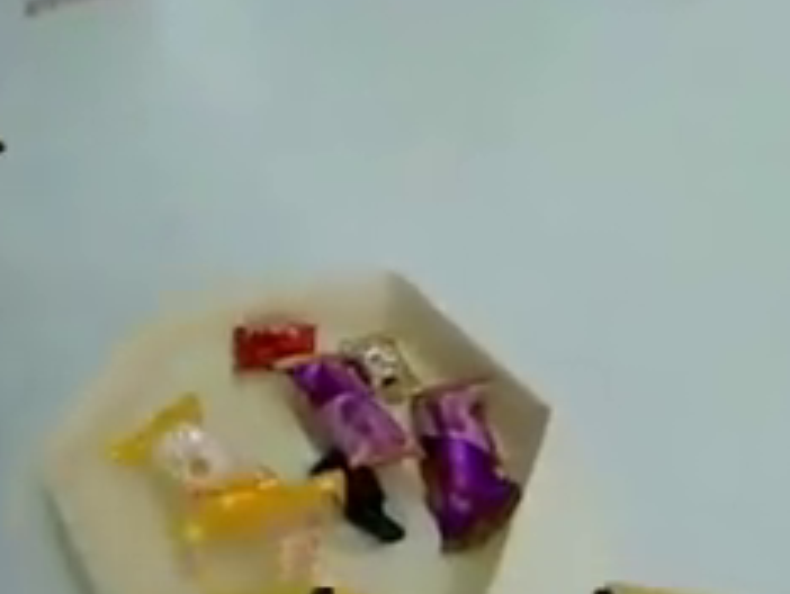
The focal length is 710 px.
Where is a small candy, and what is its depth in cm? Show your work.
Position in the image: (470, 497)
Endpoints: (422, 477), (502, 451)
Span in the image = sqrt((502 - 422)^2 + (477 - 451)^2) = 84 px
Actual span ≈ 3.5 cm
Depth = focal length * actual span / span in the image = 710 * 3.5 / 84 = 29.6 cm
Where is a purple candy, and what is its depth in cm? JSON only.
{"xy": [359, 423], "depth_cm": 28.7}
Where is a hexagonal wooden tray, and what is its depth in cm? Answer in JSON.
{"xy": [140, 582], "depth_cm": 24.3}
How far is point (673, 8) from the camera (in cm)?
79.6
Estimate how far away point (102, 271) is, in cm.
38.7
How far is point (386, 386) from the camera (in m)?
0.328
